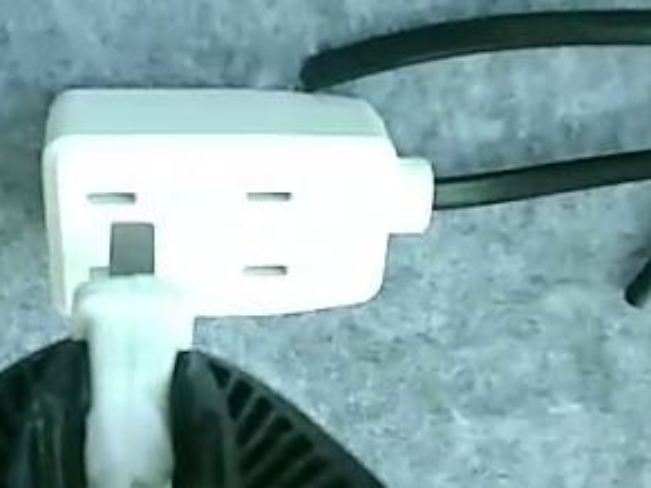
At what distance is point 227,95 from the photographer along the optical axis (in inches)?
5.82

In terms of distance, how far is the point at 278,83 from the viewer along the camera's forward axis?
0.15 metres

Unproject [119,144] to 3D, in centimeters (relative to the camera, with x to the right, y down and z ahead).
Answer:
(-2.8, -1.3, 13.4)

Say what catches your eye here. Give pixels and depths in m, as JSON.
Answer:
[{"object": "white two-prong plug", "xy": [128, 406], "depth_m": 0.122}, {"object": "white outlet socket", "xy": [227, 204], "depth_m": 0.140}]

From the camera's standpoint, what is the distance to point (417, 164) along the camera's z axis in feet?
0.49

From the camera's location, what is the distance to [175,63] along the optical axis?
152 mm

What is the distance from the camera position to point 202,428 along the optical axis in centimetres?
11.5

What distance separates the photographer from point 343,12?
0.15m

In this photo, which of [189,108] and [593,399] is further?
[593,399]

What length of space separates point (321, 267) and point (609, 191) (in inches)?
2.01

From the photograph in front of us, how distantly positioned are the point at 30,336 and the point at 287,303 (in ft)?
0.17

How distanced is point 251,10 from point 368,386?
72 mm

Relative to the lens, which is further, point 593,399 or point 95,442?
point 593,399

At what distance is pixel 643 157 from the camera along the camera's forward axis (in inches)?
6.22

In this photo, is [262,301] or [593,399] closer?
[262,301]

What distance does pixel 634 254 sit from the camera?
174 millimetres

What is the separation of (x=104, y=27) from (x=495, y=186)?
0.06 m

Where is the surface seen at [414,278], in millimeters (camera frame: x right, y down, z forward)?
(15, 6, 173)
